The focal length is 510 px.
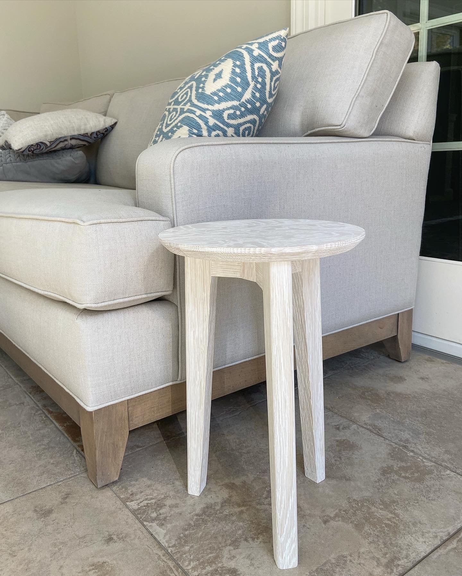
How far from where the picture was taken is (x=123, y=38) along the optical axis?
2.80 meters

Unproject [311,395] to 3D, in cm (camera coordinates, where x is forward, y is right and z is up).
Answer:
(88, 14, -19)

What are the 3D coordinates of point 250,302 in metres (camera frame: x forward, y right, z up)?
(1.05, 0.04, -0.03)

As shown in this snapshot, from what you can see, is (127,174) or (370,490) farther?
(127,174)

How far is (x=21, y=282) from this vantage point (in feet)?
3.43

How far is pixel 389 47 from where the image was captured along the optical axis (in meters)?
1.21

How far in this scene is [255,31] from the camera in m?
2.03

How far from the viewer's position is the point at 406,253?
4.47ft

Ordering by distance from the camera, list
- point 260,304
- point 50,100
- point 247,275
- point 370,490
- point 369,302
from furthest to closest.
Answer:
point 50,100 > point 369,302 > point 260,304 > point 370,490 > point 247,275

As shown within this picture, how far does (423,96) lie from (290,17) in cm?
81

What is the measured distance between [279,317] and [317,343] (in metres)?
0.19

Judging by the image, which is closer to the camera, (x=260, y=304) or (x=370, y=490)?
(x=370, y=490)

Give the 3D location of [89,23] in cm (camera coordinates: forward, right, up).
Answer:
(306, -85, 159)

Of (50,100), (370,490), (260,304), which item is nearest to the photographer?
(370,490)

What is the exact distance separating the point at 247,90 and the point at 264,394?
728 millimetres

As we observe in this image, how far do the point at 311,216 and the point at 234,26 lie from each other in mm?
1369

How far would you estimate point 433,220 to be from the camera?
151cm

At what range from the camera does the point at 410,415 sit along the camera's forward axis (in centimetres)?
116

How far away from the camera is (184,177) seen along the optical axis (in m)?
0.91

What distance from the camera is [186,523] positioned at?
0.83m

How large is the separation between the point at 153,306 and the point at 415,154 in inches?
31.8

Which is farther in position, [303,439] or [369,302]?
[369,302]

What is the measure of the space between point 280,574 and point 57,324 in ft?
1.83
